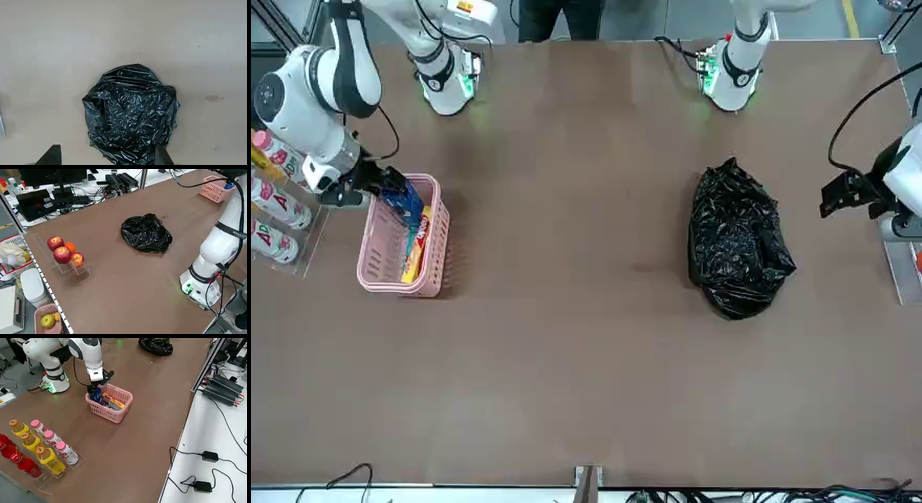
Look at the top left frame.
### How far do the fingertips need to slide left or right to match up with the crumpled black bag near [131, 114]?
right 5.2cm

### How far ahead, along the approach direction, is the crumpled black bag near [131, 114] from the gripper fingers?
43.3cm

